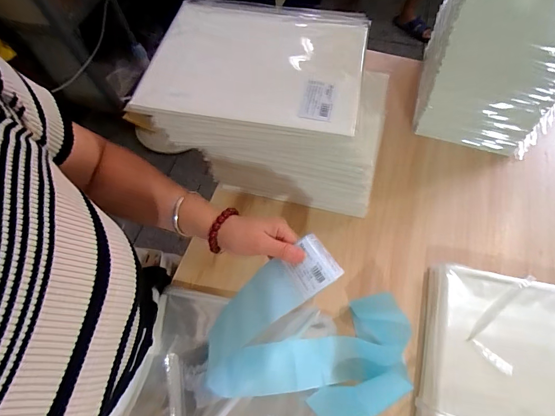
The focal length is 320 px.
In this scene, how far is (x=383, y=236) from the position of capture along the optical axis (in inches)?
21.28

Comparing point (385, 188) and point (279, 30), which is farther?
point (385, 188)

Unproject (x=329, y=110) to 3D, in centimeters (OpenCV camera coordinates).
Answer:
(6.2, -11.3, 36.4)

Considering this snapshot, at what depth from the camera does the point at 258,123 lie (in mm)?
368

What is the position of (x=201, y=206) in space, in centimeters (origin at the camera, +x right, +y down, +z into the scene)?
(-9.0, -0.2, 39.6)

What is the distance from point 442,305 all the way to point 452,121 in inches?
14.52

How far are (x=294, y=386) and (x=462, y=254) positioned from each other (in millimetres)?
338

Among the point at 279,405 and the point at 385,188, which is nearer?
the point at 279,405

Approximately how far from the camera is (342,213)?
21.80 inches

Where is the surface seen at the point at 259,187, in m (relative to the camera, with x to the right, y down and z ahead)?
(-0.029, -0.037, 0.565)

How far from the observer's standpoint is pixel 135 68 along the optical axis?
175.8 centimetres

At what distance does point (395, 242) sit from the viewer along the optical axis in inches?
21.00

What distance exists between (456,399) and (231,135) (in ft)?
1.52

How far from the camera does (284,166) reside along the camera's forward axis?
491 mm

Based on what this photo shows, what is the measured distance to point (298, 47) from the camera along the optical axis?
416 millimetres

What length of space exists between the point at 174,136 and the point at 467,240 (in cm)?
49.4

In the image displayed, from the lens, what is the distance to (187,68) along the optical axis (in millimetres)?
417

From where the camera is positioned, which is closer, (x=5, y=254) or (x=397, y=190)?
(x=5, y=254)

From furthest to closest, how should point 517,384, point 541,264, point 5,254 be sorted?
point 541,264 > point 517,384 > point 5,254

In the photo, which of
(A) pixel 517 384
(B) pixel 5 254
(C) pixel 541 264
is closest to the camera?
(B) pixel 5 254

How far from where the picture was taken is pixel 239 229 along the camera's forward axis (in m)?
0.37

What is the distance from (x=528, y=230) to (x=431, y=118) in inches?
10.63

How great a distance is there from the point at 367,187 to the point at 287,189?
138 mm
